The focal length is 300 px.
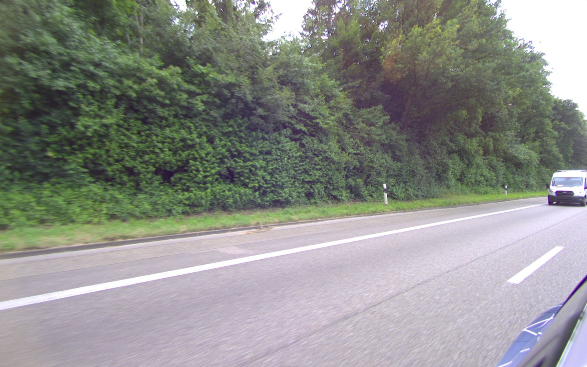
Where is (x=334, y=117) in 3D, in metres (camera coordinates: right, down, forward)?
(2.30, -3.04, 15.34)

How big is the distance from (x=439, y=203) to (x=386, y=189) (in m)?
5.12

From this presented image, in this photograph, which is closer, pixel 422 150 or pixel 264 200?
pixel 264 200

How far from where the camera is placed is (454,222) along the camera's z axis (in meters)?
11.2

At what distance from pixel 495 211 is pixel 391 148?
7172mm

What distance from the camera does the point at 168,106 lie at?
1075 cm

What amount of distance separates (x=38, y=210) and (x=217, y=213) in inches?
192

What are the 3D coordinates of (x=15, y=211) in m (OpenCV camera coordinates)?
(-6.90, 0.76, 7.63)

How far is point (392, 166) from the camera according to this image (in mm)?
19689

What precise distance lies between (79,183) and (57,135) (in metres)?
1.48

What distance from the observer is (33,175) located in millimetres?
8803

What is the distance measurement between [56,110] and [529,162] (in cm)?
4952

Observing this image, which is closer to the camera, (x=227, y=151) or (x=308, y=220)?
(x=308, y=220)

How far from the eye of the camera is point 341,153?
1595 cm

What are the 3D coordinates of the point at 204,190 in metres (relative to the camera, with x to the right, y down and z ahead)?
(-3.10, 0.36, 10.99)

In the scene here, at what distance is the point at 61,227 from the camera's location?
7.25 m

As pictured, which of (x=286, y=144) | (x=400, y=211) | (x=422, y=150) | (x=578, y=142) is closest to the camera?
(x=286, y=144)

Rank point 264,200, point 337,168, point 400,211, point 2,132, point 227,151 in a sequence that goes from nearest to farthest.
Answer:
point 2,132 → point 227,151 → point 264,200 → point 400,211 → point 337,168

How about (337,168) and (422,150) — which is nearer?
(337,168)

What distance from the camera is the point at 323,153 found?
14911 millimetres

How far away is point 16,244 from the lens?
608 cm

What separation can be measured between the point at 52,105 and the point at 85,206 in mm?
3227

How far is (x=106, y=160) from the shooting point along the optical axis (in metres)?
9.55
